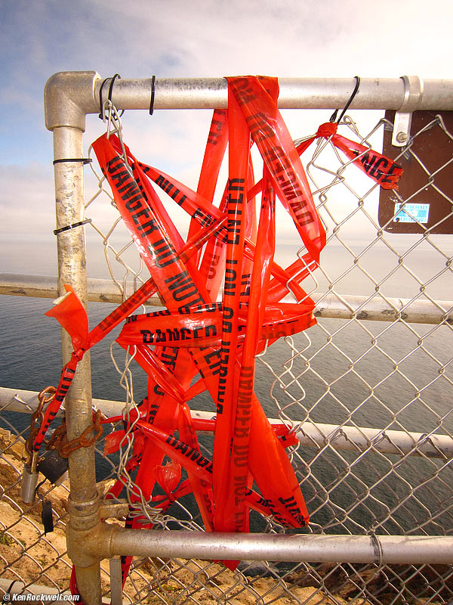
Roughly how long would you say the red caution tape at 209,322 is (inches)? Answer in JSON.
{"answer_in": 30.6}

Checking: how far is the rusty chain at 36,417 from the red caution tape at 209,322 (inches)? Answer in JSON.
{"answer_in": 13.4}

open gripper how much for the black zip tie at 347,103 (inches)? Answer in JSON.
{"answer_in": 0.2}

